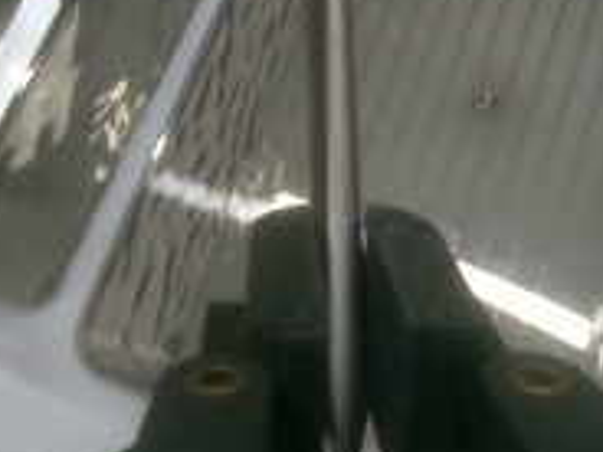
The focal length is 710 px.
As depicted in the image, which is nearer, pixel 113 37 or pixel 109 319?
pixel 113 37

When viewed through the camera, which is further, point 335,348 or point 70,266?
point 70,266

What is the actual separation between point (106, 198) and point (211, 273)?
0.164 ft

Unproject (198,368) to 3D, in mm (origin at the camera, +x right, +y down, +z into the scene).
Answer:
(-10, 14, 71)

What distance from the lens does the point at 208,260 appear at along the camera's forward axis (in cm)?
25.3

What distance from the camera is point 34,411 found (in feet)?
0.817

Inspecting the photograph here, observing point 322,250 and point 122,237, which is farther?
point 122,237

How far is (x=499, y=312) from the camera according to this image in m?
0.242

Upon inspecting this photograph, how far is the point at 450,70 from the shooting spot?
262mm

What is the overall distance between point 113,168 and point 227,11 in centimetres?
9.1

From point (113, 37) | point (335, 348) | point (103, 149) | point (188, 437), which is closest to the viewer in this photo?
point (188, 437)

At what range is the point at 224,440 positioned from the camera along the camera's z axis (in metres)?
0.061

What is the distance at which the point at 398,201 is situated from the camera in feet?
0.832

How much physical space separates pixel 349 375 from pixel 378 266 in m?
0.014

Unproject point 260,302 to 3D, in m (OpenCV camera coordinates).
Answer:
(-0.005, 0.008, 0.078)

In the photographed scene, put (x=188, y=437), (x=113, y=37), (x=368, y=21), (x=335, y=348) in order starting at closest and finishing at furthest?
(x=188, y=437), (x=335, y=348), (x=113, y=37), (x=368, y=21)

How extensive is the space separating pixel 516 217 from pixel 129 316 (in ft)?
0.457

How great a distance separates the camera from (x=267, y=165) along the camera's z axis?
25.9 centimetres

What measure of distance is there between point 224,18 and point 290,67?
74 mm

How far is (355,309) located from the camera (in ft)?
0.300

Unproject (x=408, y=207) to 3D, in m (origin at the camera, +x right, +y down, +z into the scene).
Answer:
(0.037, -0.006, 0.253)

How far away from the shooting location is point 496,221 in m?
0.249
